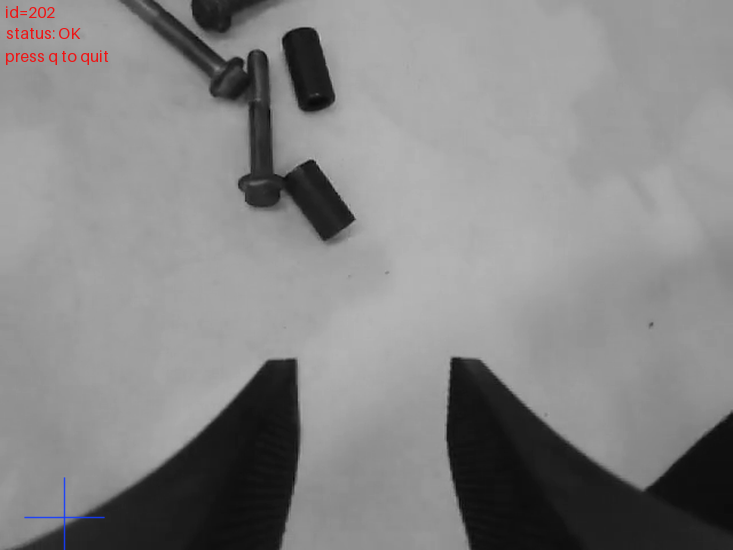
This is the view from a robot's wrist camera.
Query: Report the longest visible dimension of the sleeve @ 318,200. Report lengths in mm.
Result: 35
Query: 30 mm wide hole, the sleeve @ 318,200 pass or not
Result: yes
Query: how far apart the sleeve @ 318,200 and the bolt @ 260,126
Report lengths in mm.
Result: 44
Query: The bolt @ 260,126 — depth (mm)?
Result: 262
